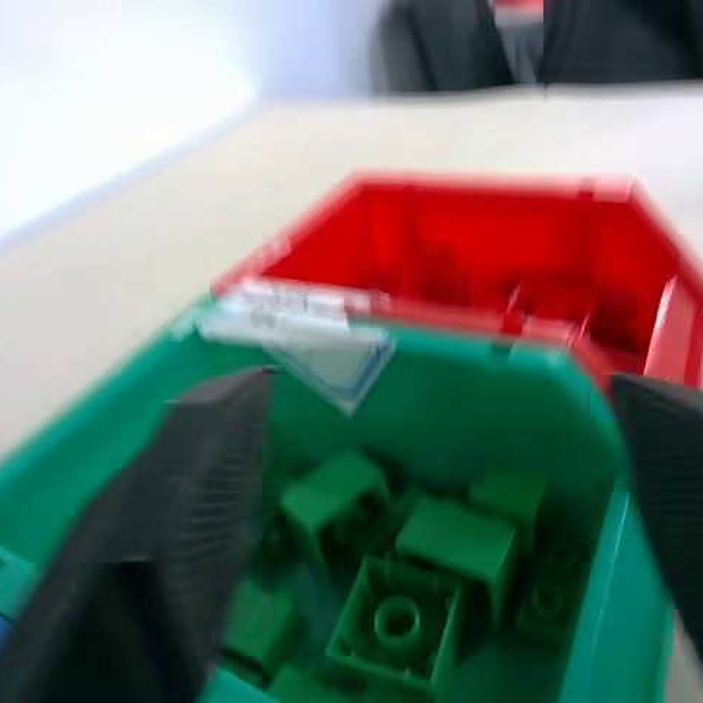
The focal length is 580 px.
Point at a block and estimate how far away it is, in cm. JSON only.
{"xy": [472, 545], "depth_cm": 18.0}
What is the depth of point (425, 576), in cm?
18.1
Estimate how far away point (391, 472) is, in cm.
22.3
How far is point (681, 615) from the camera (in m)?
0.076
